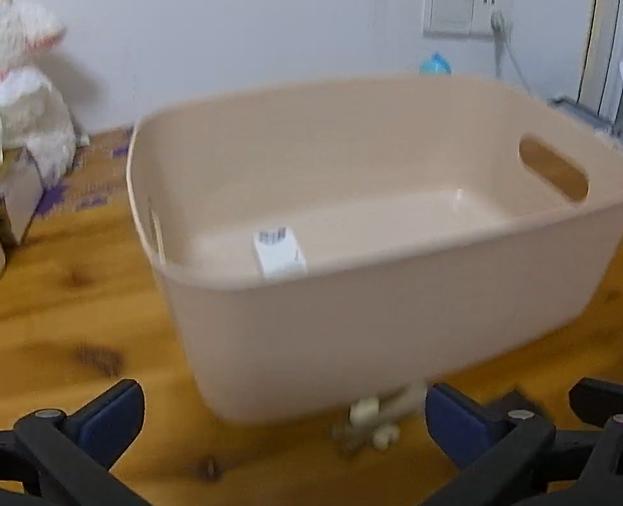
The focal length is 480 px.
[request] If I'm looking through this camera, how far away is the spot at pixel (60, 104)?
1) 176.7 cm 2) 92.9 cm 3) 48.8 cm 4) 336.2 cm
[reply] 3
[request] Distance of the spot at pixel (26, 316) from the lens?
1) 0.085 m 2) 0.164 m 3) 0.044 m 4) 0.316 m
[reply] 4
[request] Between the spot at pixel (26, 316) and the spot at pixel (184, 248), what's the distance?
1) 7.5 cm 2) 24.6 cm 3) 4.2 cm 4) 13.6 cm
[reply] 4
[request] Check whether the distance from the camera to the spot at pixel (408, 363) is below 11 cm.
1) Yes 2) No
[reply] 2
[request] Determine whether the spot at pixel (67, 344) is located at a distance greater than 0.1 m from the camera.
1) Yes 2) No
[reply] 1
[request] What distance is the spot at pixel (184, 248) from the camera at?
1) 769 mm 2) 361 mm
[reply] 2
